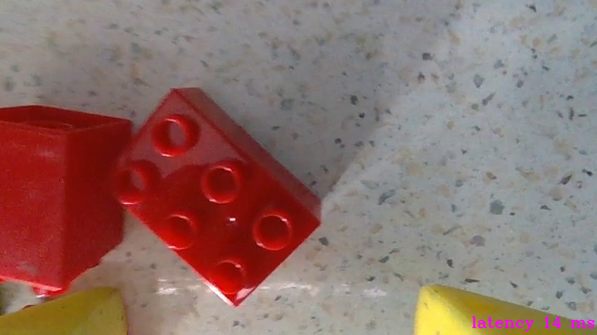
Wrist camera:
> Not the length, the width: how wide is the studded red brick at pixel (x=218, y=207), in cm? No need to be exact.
5 centimetres
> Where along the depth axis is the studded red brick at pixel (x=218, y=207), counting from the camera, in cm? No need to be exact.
10 centimetres
